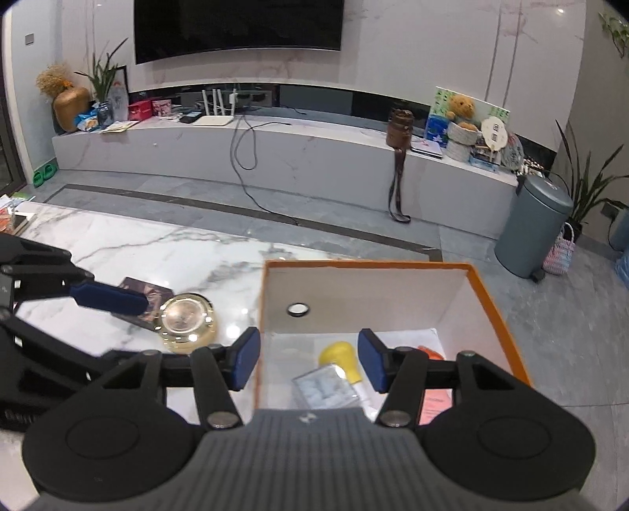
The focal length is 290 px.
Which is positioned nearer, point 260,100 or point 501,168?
point 501,168

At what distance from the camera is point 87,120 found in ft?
4.676

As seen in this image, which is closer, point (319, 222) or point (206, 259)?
point (206, 259)

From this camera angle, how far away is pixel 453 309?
307 millimetres

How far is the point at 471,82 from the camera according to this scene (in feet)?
3.323

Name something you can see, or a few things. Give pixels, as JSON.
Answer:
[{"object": "orange box", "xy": [499, 311]}, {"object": "round glass dish", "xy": [186, 322]}]

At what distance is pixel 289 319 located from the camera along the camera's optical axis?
0.318m

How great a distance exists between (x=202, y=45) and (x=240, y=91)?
0.344 metres

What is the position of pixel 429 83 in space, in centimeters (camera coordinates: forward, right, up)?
(109.0, 54.6, 83.0)

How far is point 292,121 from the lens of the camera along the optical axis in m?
1.329

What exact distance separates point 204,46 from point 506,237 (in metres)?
1.683

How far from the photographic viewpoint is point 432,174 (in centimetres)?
113.4

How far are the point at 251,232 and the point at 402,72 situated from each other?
39.27 inches

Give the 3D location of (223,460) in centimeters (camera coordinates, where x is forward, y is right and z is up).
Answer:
(3.9, -1.4, -3.2)

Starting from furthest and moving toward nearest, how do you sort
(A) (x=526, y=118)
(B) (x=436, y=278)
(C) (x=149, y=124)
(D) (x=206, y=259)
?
(C) (x=149, y=124)
(A) (x=526, y=118)
(D) (x=206, y=259)
(B) (x=436, y=278)

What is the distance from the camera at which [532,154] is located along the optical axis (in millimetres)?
1113

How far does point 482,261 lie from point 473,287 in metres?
1.005

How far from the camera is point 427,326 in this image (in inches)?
13.54
